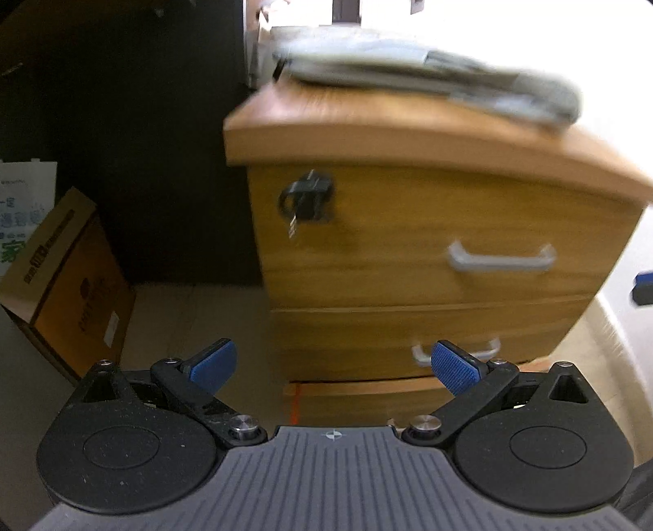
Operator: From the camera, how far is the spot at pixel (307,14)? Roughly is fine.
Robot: 102 cm
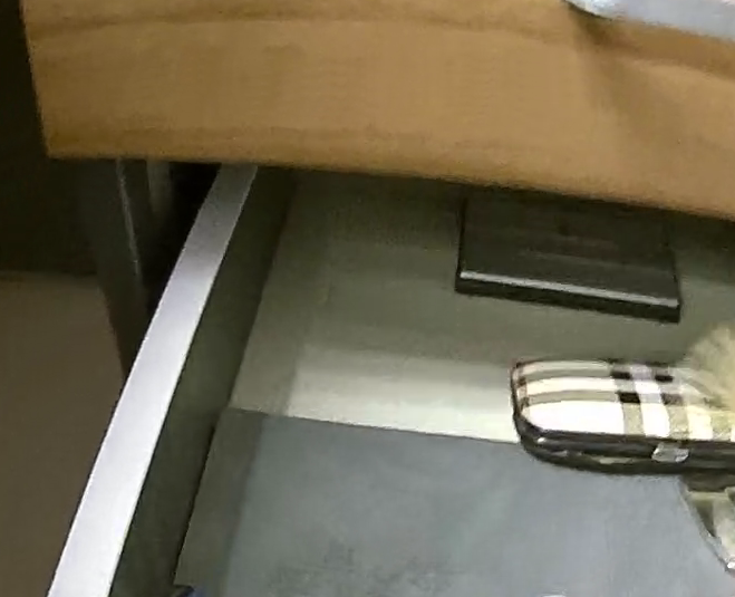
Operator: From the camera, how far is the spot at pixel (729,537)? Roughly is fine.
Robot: 26 cm
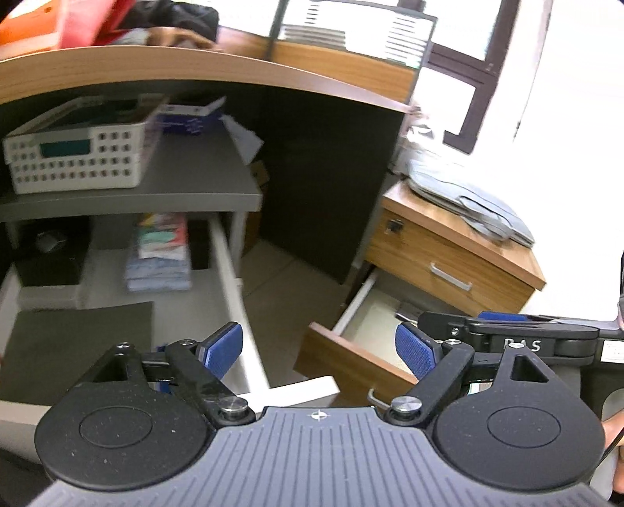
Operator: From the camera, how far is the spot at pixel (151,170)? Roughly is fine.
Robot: 34 cm
